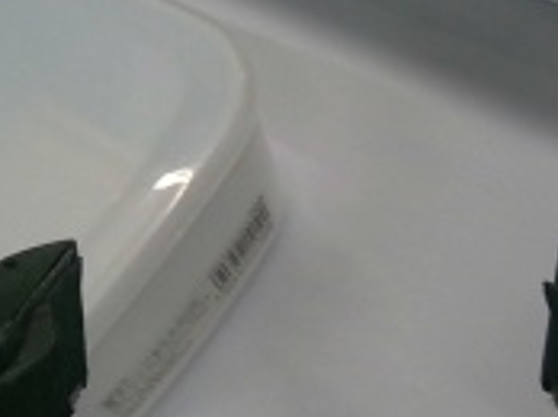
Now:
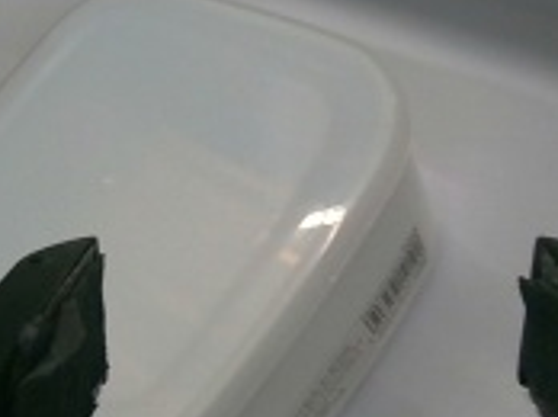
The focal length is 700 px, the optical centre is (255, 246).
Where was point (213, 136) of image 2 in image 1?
[74, 98]
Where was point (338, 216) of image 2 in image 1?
[186, 178]
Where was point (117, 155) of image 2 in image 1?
out of view
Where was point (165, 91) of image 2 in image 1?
[30, 52]
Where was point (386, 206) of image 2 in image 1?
[232, 172]
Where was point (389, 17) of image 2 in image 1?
[256, 0]
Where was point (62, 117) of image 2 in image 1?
out of view
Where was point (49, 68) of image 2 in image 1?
out of view
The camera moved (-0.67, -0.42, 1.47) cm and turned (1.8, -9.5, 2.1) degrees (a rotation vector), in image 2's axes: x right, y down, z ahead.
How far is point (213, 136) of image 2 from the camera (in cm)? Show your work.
Same point in image 1: (74, 98)
Lens distortion: small
With the camera's turn undone = (74, 98) rotated by (-1.8, 9.5, -2.1) degrees = (190, 129)
Shift in x = 190 - 213 = -23 px
Pixels from centre = 190 - 255 = -65 px
Depth = (focal length * move right - pixels from centre * move ahead) / shift = (700 * (-0.67) - (-65) * 1.47) / (-23) = (-469 - (-95.55)) / (-23) = -373.45 / (-23) = 16.2 cm
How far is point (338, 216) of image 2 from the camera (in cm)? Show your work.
Same point in image 1: (186, 178)
Lens distortion: small
With the camera's turn undone = (186, 178) rotated by (-1.8, 9.5, -2.1) degrees = (300, 201)
Shift in x = 300 - 338 = -38 px
Pixels from centre = 300 - 255 = 45 px
Depth = (focal length * move right - pixels from centre * move ahead) / shift = (700 * (-0.67) - 45 * 1.47) / (-38) = (-469 - 66.15) / (-38) = -535.15 / (-38) = 14.1 cm
